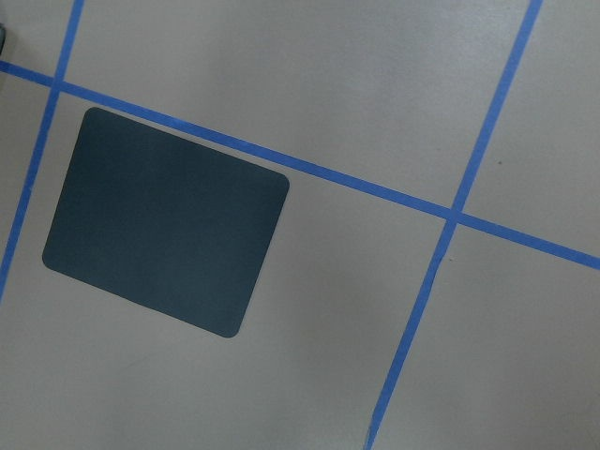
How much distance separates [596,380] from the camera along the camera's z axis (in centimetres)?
38.4

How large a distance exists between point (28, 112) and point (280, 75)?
249 millimetres

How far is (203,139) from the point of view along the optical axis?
0.404m

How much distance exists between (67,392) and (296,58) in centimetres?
39.7

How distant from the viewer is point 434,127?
0.383 m

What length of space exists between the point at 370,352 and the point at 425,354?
0.049 metres

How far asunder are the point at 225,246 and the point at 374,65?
214mm

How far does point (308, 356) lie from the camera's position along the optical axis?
16.07 inches

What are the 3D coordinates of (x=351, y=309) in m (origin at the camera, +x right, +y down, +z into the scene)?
(0.047, 0.080, 0.401)

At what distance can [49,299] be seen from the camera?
1.411 ft

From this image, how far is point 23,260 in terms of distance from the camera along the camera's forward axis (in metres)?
0.430

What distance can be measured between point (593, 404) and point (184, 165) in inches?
17.01

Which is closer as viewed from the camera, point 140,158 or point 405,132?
point 405,132

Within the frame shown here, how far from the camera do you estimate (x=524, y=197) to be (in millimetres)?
380

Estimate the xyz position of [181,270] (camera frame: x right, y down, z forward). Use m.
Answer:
(-0.114, 0.045, 0.414)

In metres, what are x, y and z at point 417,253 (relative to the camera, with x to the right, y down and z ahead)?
(0.106, 0.027, 0.392)

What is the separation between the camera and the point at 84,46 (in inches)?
16.11

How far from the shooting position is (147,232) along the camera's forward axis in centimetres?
41.5

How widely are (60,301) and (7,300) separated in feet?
0.187
